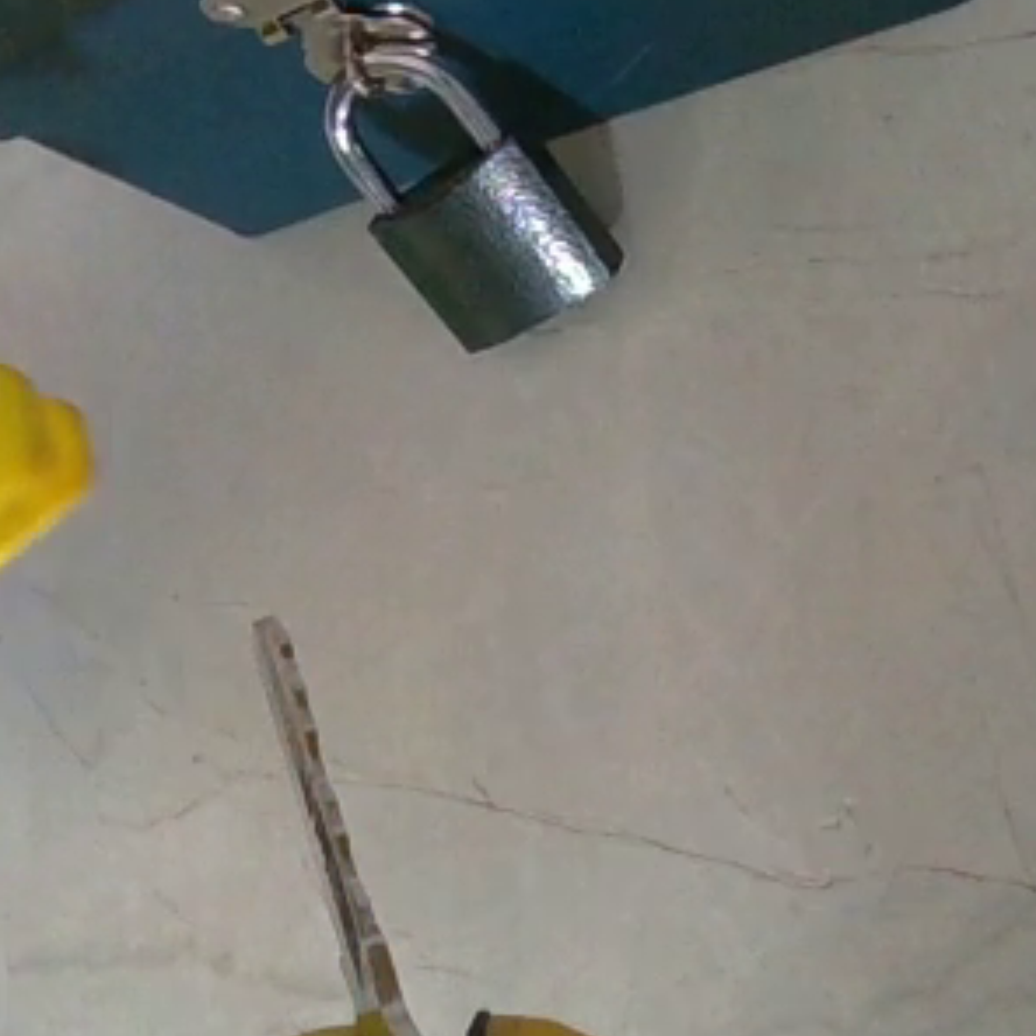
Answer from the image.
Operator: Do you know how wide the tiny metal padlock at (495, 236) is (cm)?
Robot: 2.7cm.
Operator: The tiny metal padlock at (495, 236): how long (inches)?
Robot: 1.9in.
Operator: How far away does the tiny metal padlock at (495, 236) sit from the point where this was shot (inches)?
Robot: 8.5in.
